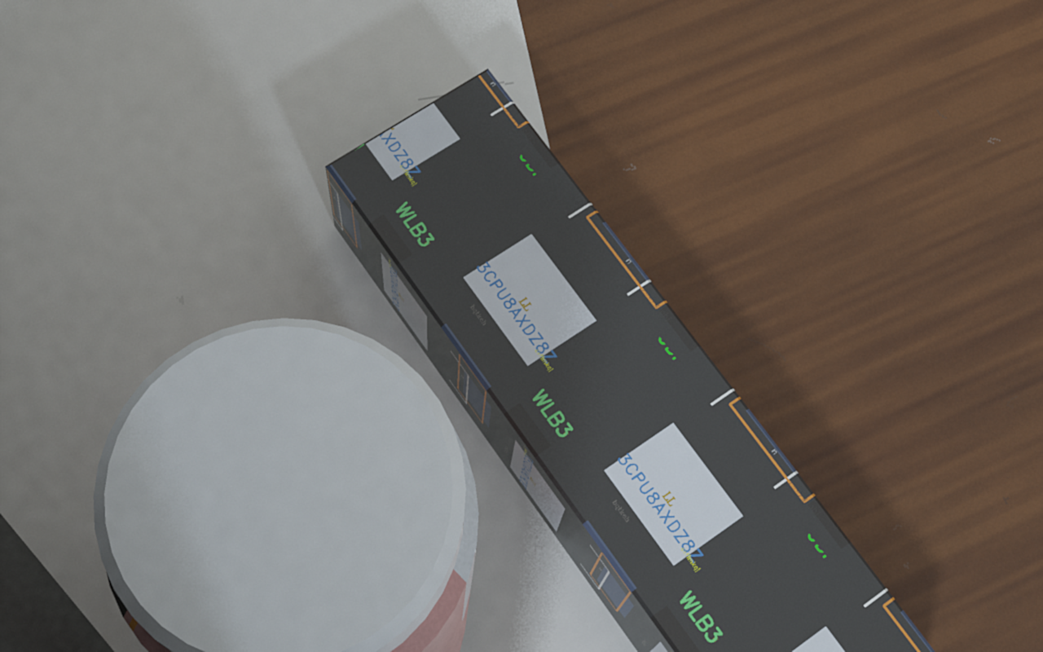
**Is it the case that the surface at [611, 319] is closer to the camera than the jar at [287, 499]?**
no

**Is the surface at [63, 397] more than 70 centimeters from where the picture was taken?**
no

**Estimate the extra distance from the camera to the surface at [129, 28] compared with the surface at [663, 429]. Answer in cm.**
6.5 centimeters farther.

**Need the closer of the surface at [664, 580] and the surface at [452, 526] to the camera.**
The surface at [452, 526].

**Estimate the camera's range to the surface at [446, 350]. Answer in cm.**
The depth is 34.6 centimeters.

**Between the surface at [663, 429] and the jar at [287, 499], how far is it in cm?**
roughly 11.9 centimeters

